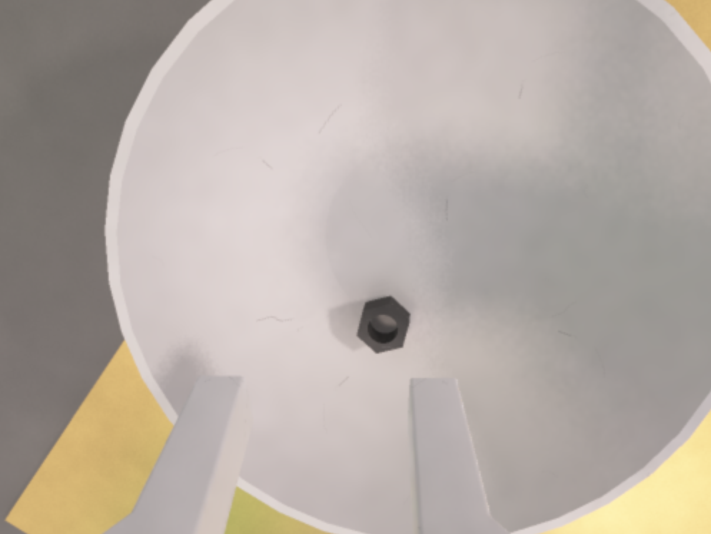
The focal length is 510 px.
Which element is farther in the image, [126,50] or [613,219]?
[126,50]

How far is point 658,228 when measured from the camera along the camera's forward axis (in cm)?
13.6

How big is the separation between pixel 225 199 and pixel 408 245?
0.060 m

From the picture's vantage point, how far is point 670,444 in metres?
0.129

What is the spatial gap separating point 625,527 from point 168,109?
0.217 metres

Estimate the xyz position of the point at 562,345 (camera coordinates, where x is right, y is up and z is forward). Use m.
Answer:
(0.067, -0.025, 0.162)

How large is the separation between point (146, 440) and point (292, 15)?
17.2 cm

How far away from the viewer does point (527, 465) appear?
154 mm

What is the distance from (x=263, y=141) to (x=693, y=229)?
0.120m

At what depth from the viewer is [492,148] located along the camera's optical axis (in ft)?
0.519

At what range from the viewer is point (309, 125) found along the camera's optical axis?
0.515ft

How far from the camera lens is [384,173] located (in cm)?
16.6

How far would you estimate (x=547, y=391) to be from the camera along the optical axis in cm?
16.2

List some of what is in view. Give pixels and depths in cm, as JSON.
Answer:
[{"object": "nut", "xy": [378, 337], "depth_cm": 17.6}, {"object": "bowl", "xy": [452, 196], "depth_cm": 16.5}]

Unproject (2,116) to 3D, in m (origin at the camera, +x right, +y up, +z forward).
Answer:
(-0.121, 0.052, 0.184)

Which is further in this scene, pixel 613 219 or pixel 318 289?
pixel 318 289

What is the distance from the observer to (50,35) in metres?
0.173
